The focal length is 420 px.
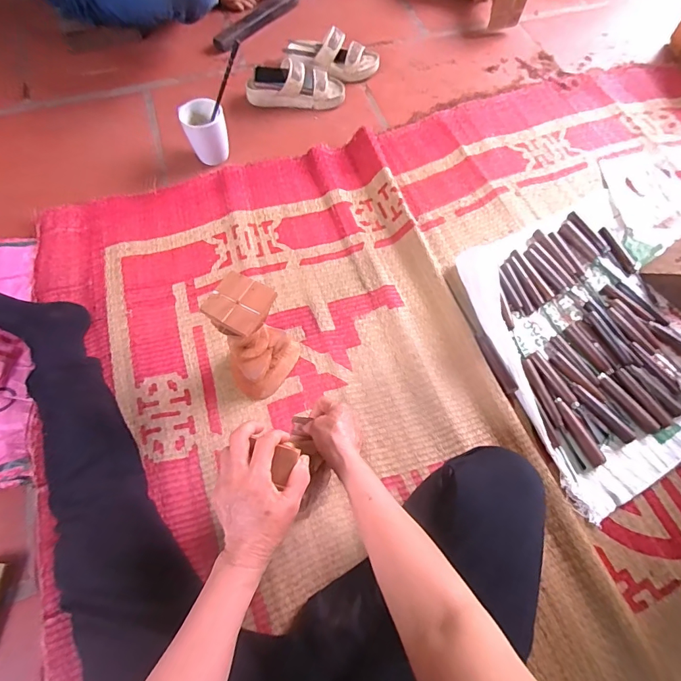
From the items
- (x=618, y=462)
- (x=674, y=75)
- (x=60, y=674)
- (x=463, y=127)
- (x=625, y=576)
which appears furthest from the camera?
(x=674, y=75)

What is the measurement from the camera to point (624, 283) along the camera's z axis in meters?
0.776

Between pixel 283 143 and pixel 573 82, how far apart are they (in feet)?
2.431

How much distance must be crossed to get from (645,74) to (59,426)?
1467 mm

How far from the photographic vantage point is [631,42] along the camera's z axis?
3.660 feet

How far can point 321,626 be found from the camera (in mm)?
497

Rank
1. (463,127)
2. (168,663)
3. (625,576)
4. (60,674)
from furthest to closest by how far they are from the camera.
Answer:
(463,127) → (625,576) → (60,674) → (168,663)

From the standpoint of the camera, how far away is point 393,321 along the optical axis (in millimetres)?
745

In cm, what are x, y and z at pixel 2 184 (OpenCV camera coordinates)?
(-70.6, -32.5, 88.2)

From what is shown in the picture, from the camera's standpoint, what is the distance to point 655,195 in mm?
870

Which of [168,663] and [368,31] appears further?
[368,31]

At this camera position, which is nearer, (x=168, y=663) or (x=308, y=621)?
(x=168, y=663)

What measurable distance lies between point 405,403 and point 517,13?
3.486 feet

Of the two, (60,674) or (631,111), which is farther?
(631,111)

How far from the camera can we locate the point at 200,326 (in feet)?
2.390

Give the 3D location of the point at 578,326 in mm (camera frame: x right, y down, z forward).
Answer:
(423, -24, 733)

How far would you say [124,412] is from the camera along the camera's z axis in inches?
25.45

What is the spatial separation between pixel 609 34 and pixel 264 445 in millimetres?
1408

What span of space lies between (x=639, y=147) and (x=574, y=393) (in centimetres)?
65.5

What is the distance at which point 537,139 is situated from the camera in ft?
3.138

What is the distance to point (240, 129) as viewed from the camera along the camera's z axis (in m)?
0.959

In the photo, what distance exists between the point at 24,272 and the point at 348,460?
67.6 cm

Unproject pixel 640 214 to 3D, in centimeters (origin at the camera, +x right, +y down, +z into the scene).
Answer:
(61.3, -25.6, 84.7)
